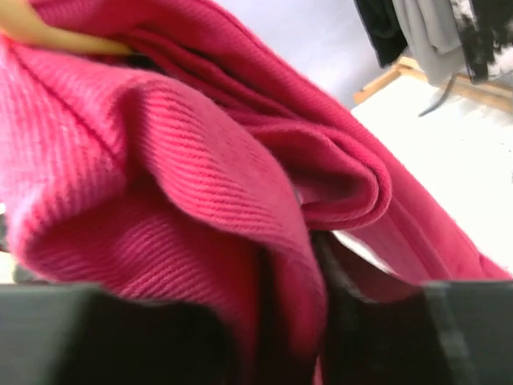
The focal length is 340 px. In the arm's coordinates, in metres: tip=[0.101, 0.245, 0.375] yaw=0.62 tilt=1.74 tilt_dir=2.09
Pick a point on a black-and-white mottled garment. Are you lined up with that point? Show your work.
Black-and-white mottled garment: pixel (505, 3)
Spot straight below the gripper: below the picture
Gap right in the picture ≈ 0.238 m
Gap up in the picture ≈ 0.321 m
Picture right, in the arm's axes = (cos(yaw), sin(yaw)) = (cos(0.62), sin(0.62)) = (0.814, 0.581)
Picture up, in the arm's axes = (-sin(yaw), cos(yaw)) = (-0.581, 0.814)
Move = gap right * picture right + gap up * picture up = 0.238 * (0.814, 0.581) + 0.321 * (-0.581, 0.814) = (0.007, 0.400) m
Target = tip + move = (0.101, 0.245) + (0.007, 0.400) = (0.108, 0.645) m
Length of the move = sqrt(0.007^2 + 0.400^2) = 0.400 m
Lined up (within 0.02 m)? 0.400 >= 0.02, so no
